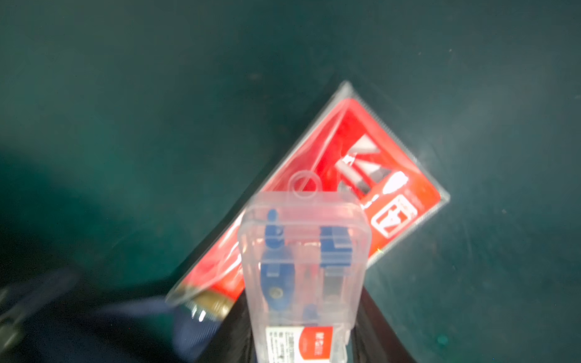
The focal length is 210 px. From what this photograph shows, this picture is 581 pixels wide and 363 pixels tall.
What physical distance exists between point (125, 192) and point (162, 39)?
9.1cm

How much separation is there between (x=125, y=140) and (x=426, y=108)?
0.170 m

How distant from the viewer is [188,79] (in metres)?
0.112

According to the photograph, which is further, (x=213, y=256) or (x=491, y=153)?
(x=213, y=256)

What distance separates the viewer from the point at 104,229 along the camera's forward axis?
15.3 centimetres

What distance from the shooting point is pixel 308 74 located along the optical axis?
105 millimetres

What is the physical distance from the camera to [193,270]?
15.7cm

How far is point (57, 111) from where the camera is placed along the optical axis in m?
0.125

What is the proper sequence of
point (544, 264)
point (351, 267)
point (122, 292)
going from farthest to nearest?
point (122, 292) → point (544, 264) → point (351, 267)

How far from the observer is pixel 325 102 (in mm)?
108

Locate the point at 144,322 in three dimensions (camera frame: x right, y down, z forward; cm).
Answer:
(-12.4, 11.2, 18.6)

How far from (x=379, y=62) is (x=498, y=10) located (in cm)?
5.5

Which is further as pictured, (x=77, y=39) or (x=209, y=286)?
(x=209, y=286)

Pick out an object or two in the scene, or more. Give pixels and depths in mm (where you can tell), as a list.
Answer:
- clear plastic case [304, 253]
- flat red packet [366, 150]: 114 mm

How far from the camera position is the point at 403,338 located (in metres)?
0.167

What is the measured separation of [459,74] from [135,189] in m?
0.195

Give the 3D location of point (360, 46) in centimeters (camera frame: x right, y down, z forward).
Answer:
(3.4, -6.1, 9.8)

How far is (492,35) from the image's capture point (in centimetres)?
9.2
